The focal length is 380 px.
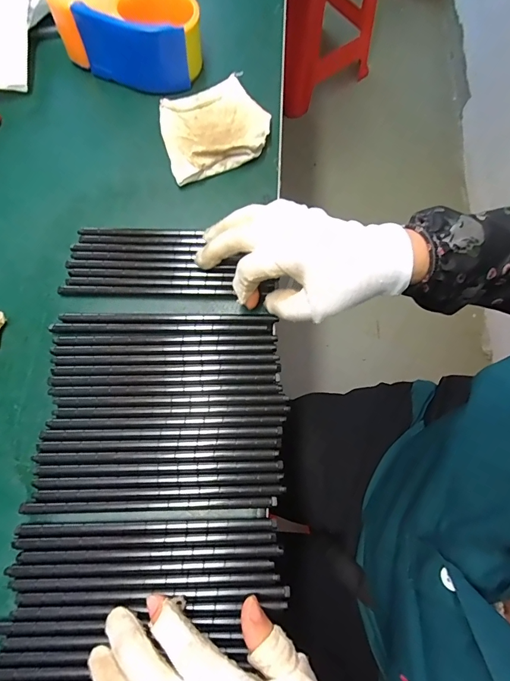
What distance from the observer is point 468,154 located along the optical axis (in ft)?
4.366

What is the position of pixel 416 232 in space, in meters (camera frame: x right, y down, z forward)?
(0.116, -0.078, 0.270)

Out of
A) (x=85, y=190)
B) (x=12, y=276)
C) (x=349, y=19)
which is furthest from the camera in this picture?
(x=349, y=19)

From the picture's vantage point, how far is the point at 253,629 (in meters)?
0.224

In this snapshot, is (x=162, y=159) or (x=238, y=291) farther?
(x=162, y=159)

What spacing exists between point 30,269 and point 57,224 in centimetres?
4.7

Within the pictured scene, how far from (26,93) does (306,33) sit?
1.178m

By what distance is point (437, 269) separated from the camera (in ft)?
0.871

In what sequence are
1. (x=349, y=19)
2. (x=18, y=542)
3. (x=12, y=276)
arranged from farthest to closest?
(x=349, y=19), (x=12, y=276), (x=18, y=542)

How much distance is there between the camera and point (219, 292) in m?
0.309

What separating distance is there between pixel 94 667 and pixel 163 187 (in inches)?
13.99

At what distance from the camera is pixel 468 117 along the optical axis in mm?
1290

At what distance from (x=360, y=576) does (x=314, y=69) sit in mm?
1513

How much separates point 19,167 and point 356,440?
450mm

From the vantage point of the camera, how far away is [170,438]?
0.274 m

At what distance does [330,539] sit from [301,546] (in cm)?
3.4

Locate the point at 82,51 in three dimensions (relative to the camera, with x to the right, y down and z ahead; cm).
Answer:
(-17.2, -28.8, 37.1)

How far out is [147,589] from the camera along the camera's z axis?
0.804ft

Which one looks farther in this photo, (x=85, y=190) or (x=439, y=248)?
(x=85, y=190)

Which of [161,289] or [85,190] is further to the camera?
[85,190]

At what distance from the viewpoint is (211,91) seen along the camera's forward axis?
1.233 ft

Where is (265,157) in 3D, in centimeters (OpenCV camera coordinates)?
(1.0, -17.5, 35.8)

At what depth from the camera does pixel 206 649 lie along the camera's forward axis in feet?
0.699
